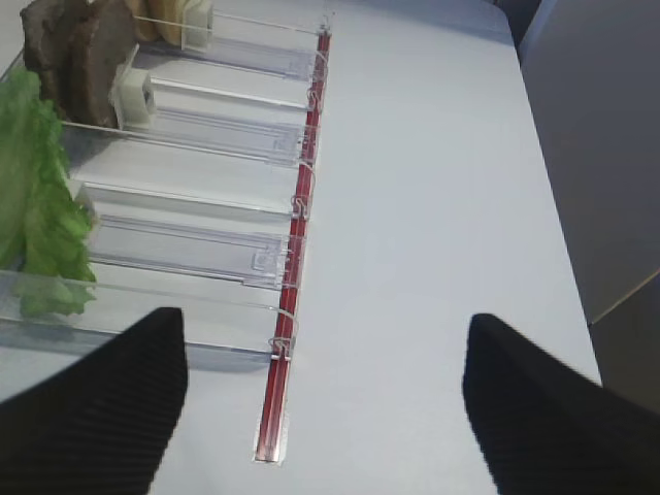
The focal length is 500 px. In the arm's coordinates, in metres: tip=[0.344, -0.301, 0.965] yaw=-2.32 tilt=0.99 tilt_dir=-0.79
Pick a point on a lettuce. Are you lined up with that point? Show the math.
Lettuce: pixel (44, 226)
Going straight down, the gripper lands at: (304, 470)
Error right in the picture ≈ -0.134 m
Error up in the picture ≈ 0.097 m
Picture right, in the arm's axes = (cos(yaw), sin(yaw)) = (cos(-2.32), sin(-2.32)) = (-0.681, -0.732)
Picture up, in the arm's axes = (-sin(yaw), cos(yaw)) = (0.732, -0.681)
Move = error right · picture right + error up · picture up = -0.134 · (-0.681, -0.732) + 0.097 · (0.732, -0.681) = (0.162, 0.032) m
Target = tip + move = (0.344, -0.301) + (0.162, 0.032) = (0.506, -0.269) m
Distance to move = √(0.162² + 0.032²) = 0.165 m
Lined up (within 0.02 m)? 0.165 ≥ 0.02, so no
